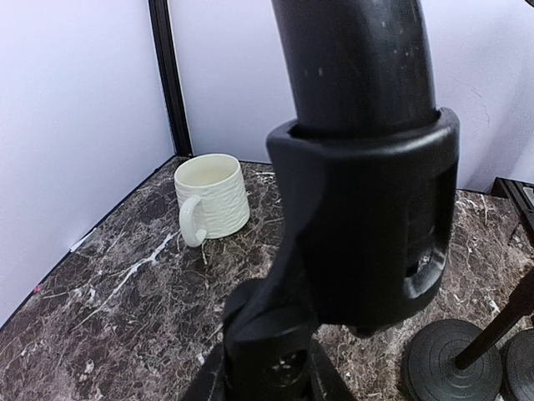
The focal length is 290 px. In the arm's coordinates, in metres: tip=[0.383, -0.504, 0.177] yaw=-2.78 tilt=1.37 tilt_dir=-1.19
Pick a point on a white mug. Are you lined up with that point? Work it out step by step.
White mug: pixel (219, 216)
Going straight down, the gripper lands: below the picture
Error right in the picture ~ -0.067 m
Error up in the picture ~ 0.246 m
Picture right, in the arm's axes = (cos(yaw), sin(yaw)) = (cos(-2.78), sin(-2.78)) = (-0.935, -0.354)
Picture up, in the arm's axes = (-sin(yaw), cos(yaw)) = (0.354, -0.935)
Move = error right * picture right + error up * picture up = -0.067 * (-0.935, -0.354) + 0.246 * (0.354, -0.935) = (0.150, -0.206) m
Target = tip + move = (0.383, -0.504) + (0.150, -0.206) = (0.533, -0.710) m
Length of the move = sqrt(0.150**2 + (-0.206)**2) = 0.255 m
Lined up (within 0.02 m)? 0.255 >= 0.02, so no
